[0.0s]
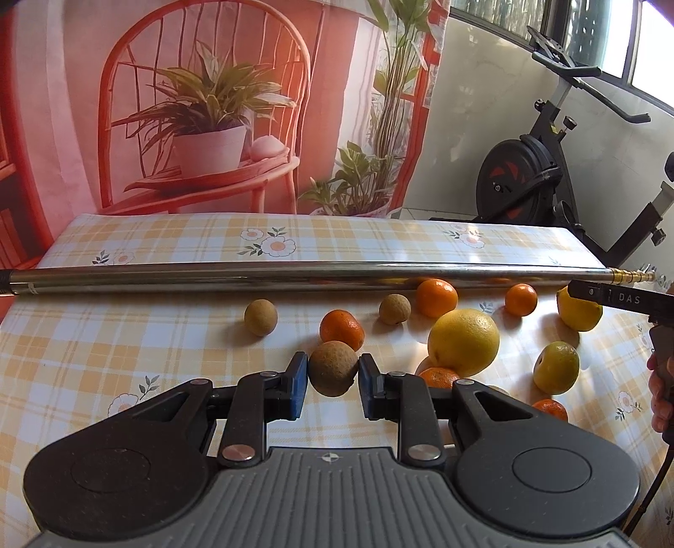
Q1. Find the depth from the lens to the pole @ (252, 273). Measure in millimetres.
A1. 272 mm

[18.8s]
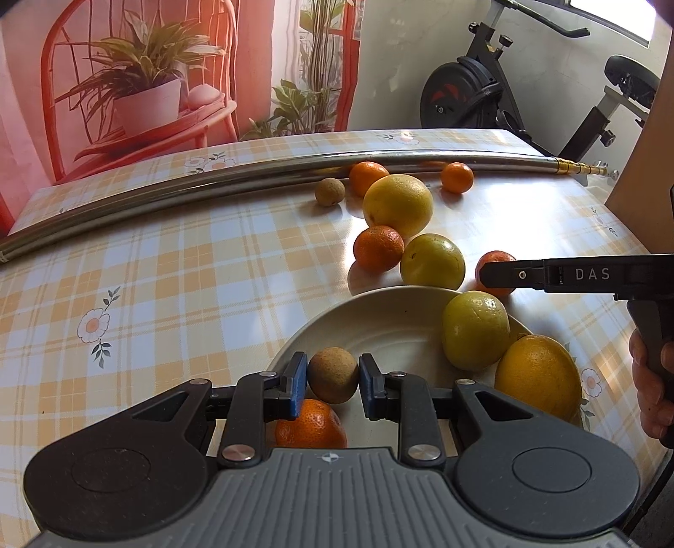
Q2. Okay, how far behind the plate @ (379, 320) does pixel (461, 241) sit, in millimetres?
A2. 83 mm

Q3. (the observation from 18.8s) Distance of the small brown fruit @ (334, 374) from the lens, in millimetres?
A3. 135 mm

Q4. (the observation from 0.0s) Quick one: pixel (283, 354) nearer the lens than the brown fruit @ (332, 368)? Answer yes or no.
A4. no

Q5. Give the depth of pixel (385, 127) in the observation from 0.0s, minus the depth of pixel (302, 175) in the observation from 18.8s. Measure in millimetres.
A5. 481 mm

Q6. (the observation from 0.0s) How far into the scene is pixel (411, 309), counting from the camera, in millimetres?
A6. 296 mm

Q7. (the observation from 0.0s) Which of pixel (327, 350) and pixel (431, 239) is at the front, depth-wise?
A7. pixel (327, 350)

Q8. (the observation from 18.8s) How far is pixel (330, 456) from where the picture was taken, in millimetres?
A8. 60 mm

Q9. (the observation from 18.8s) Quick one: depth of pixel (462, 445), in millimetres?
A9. 75 mm

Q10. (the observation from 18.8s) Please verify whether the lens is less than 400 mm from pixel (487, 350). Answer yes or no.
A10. yes

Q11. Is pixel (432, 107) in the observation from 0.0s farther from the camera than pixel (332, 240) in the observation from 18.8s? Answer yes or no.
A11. yes

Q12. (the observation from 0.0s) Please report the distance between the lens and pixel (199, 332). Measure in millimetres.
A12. 245 mm

